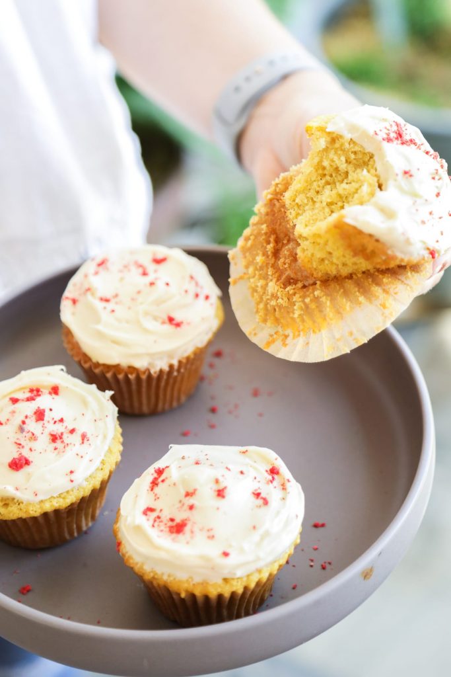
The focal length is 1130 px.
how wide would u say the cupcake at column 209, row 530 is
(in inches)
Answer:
Roughly 2.8 inches
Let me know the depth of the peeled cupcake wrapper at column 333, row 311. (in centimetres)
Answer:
Roughly 44.3 centimetres
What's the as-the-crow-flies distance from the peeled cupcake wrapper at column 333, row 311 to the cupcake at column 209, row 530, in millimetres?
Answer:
Roughly 98 millimetres
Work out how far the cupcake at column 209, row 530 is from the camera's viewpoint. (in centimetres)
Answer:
Roughly 42.5 centimetres
